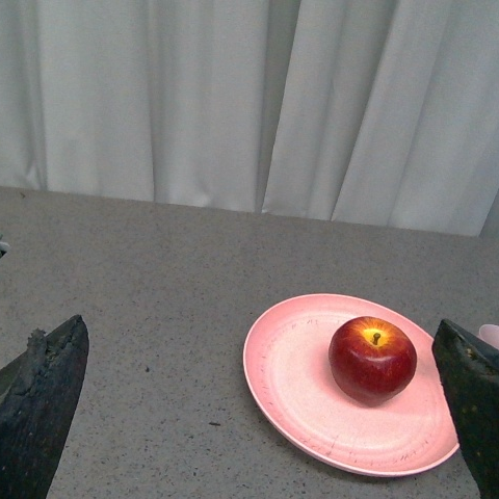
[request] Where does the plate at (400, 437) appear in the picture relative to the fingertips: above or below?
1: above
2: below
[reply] 2: below
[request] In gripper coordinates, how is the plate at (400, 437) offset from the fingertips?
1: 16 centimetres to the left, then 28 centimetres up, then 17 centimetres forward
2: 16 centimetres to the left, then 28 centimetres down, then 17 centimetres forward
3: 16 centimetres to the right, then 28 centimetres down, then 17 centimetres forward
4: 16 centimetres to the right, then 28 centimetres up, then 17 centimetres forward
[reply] 3: 16 centimetres to the right, then 28 centimetres down, then 17 centimetres forward
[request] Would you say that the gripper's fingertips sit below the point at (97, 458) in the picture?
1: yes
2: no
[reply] 2: no
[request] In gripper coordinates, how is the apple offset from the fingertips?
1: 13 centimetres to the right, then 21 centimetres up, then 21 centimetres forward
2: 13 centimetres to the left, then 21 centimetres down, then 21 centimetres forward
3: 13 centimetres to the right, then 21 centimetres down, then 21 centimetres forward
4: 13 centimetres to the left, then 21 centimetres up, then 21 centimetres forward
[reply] 3: 13 centimetres to the right, then 21 centimetres down, then 21 centimetres forward
